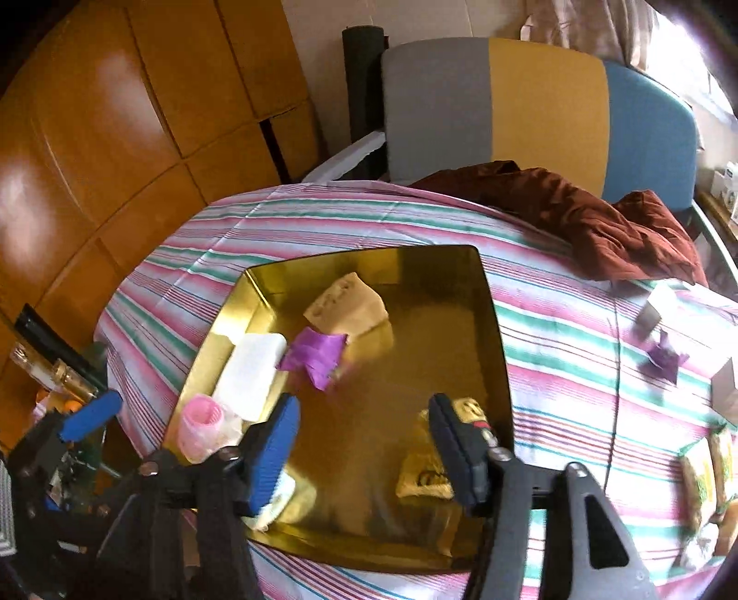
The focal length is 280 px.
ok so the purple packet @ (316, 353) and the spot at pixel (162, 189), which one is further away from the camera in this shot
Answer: The spot at pixel (162, 189).
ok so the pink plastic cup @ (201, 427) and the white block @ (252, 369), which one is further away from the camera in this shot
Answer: The white block.
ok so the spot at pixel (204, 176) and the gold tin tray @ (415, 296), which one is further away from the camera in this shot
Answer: The spot at pixel (204, 176).
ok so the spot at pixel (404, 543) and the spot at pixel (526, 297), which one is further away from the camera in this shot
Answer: The spot at pixel (526, 297).
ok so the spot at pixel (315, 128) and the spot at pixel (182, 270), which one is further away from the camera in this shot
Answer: The spot at pixel (315, 128).
